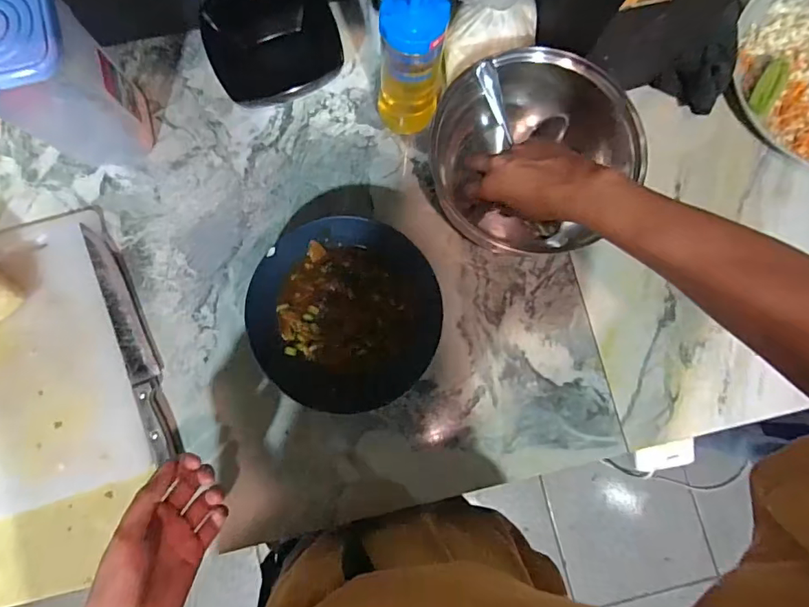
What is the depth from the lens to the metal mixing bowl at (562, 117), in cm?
51.3
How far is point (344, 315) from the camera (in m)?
0.49
